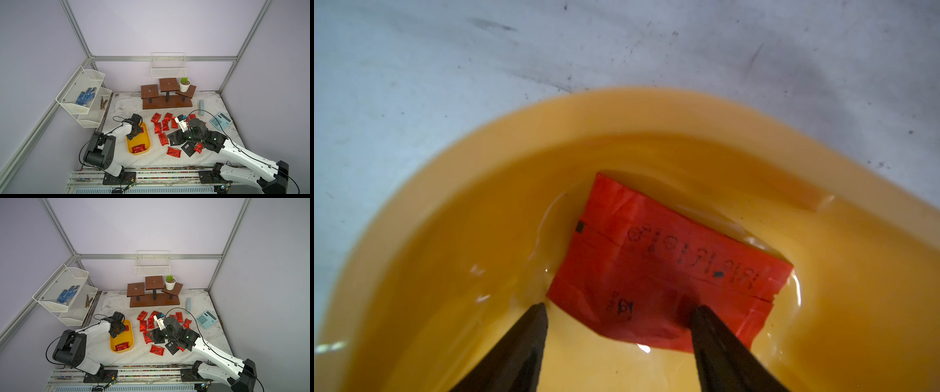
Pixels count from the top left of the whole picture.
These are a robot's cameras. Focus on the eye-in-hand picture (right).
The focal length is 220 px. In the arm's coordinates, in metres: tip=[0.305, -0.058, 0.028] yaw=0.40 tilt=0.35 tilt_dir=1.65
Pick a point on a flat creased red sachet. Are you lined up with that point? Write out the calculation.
Flat creased red sachet: pixel (652, 258)
Going straight down, the gripper lands at: (621, 318)
Offset right in the picture ≈ 0.011 m
Offset up in the picture ≈ 0.027 m
Picture right, in the arm's axes = (cos(yaw), sin(yaw)) = (cos(0.40), sin(0.40)) = (0.921, 0.389)
Picture up, in the arm's axes = (-sin(yaw), cos(yaw)) = (-0.389, 0.921)
Move = offset right * picture right + offset up * picture up = 0.011 * (0.921, 0.389) + 0.027 * (-0.389, 0.921) = (0.000, 0.029) m
Target = tip + move = (0.305, -0.058) + (0.000, 0.029) = (0.305, -0.029) m
Length of the move = sqrt(0.000^2 + 0.029^2) = 0.029 m
Lined up (within 0.02 m)? 0.029 >= 0.02, so no
